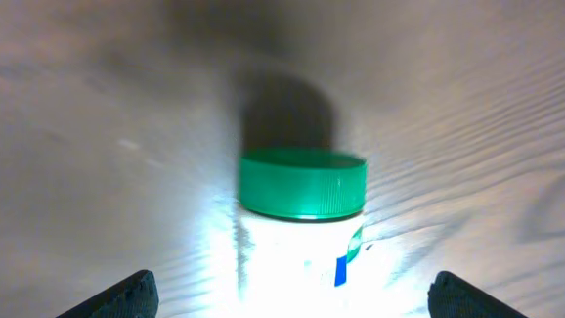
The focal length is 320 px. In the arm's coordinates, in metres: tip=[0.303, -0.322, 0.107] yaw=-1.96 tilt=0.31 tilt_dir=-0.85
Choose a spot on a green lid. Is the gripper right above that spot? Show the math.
Green lid: at (302, 184)
Where the gripper would land: (273, 234)
Error right in the image ~ 0.012 m
Error up in the image ~ 0.023 m
Image right, in the arm's axes = (cos(yaw), sin(yaw)) = (cos(-1.96), sin(-1.96)) = (-0.379, -0.925)
Image up, in the arm's axes = (-sin(yaw), cos(yaw)) = (0.925, -0.379)
Move = error right * image right + error up * image up = 0.012 * (-0.379, -0.925) + 0.023 * (0.925, -0.379) = (0.017, -0.020) m
Goal = tip + move = (0.303, -0.322) + (0.017, -0.020) = (0.320, -0.342) m
Length of the move = sqrt(0.017**2 + (-0.020)**2) = 0.026 m
Lined up (within 0.02 m)? 0.026 >= 0.02, so no
